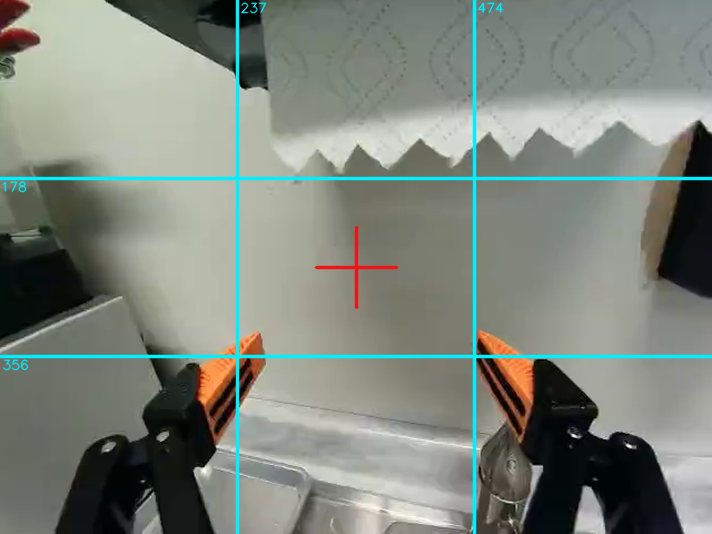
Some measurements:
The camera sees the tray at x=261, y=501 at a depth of 400 mm.
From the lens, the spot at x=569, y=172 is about 247 mm away.
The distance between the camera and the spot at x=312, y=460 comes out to 441 mm.
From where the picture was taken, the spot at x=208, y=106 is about 306 mm away.
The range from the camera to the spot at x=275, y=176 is 316 mm.
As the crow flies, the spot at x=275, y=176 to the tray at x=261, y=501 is 473 mm.
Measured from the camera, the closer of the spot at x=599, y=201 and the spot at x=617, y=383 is the spot at x=599, y=201.
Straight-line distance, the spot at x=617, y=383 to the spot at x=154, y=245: 650 mm.
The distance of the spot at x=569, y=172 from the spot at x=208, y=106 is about 393 mm.
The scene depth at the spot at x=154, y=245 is 399 mm.
